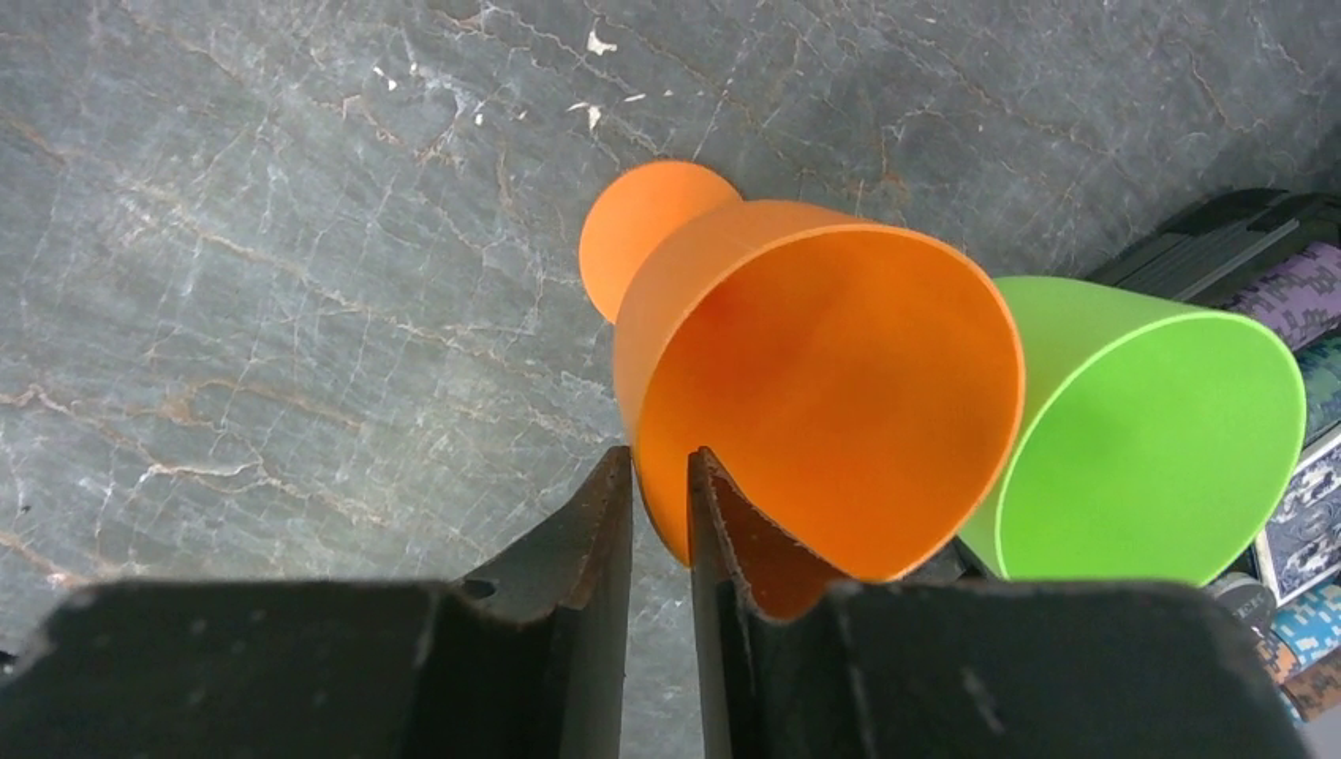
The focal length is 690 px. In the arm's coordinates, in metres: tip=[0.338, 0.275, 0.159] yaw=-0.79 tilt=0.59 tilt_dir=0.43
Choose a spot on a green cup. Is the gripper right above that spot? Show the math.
Green cup: pixel (1147, 470)
Spot straight below the gripper: (582, 308)
Gap right in the picture ≈ 0.149 m
Gap up in the picture ≈ -0.025 m
Picture right, in the arm's axes = (cos(yaw), sin(yaw)) = (cos(-0.79), sin(-0.79)) = (0.704, -0.710)
Picture up, in the arm's axes = (-sin(yaw), cos(yaw)) = (0.710, 0.704)
Move = gap right * picture right + gap up * picture up = 0.149 * (0.704, -0.710) + (-0.025) * (0.710, 0.704) = (0.087, -0.123) m
Goal = tip + move = (0.338, 0.275) + (0.087, -0.123) = (0.425, 0.152) m
Length of the move = sqrt(0.087^2 + (-0.123)^2) = 0.151 m
Lined up (within 0.02 m)? 0.151 >= 0.02, so no
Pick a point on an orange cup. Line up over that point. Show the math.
Orange cup: pixel (816, 340)
Spot straight below the gripper: (582, 308)
Gap right in the picture ≈ 0.055 m
Gap up in the picture ≈ 0.012 m (as if seen from straight overhead; perspective puts the point's pixel below the landing spot)
Picture right, in the arm's axes = (cos(yaw), sin(yaw)) = (cos(-0.79), sin(-0.79)) = (0.704, -0.710)
Picture up, in the arm's axes = (-sin(yaw), cos(yaw)) = (0.710, 0.704)
Move = gap right * picture right + gap up * picture up = 0.055 * (0.704, -0.710) + 0.012 * (0.710, 0.704) = (0.047, -0.031) m
Goal = tip + move = (0.338, 0.275) + (0.047, -0.031) = (0.385, 0.244) m
Length of the move = sqrt(0.047^2 + (-0.031)^2) = 0.056 m
Lined up already (within 0.02 m)? 0.056 >= 0.02, so no
